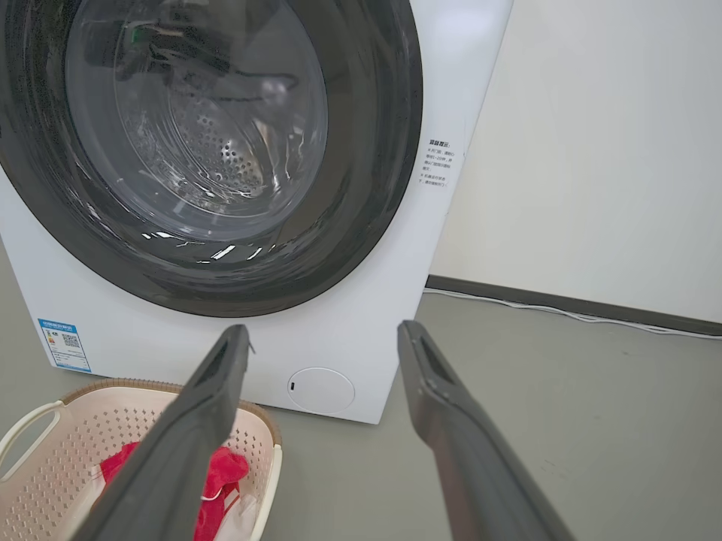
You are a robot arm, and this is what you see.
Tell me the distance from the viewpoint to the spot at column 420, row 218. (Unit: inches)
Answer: The spot at column 420, row 218 appears at a camera distance of 18.1in.
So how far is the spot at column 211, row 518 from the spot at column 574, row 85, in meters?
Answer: A string stretched from the spot at column 211, row 518 to the spot at column 574, row 85 would measure 0.967m.
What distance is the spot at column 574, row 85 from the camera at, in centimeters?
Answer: The camera is separated from the spot at column 574, row 85 by 79.6cm.
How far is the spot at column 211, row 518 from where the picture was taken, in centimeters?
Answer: The estimated depth of the spot at column 211, row 518 from the camera is 40.7cm.
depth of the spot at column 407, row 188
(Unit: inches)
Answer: Along the camera's viewing axis, the spot at column 407, row 188 is 17.1in out.
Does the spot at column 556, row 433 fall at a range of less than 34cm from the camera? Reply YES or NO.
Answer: NO
